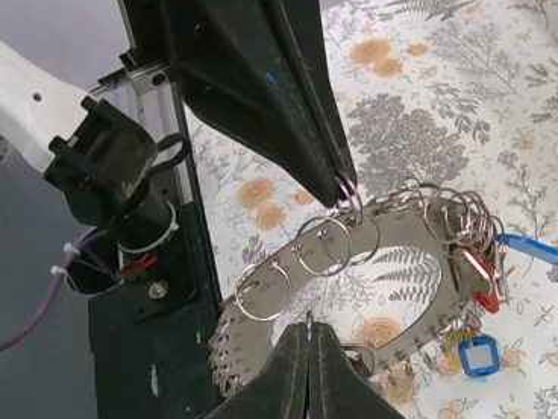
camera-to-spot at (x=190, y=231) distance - 0.595 m.
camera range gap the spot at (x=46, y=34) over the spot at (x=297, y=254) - 0.567 m.
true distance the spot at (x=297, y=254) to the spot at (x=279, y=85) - 0.058 m.
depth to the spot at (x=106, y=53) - 0.814 m.
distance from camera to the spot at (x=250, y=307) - 0.224 m.
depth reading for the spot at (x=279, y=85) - 0.206 m.
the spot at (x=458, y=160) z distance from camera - 0.536 m.
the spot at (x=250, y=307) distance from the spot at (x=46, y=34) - 0.672 m.
